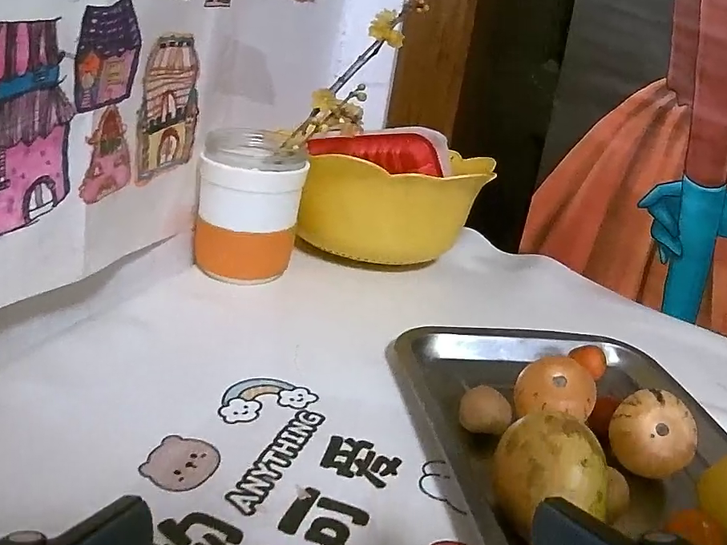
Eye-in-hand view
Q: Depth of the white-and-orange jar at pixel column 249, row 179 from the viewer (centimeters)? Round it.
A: ~41 cm
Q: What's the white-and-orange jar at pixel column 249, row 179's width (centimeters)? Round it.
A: ~8 cm
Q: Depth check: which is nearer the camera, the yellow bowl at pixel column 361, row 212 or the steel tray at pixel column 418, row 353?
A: the steel tray
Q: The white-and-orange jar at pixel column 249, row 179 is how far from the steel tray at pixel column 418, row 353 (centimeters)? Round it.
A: ~17 cm
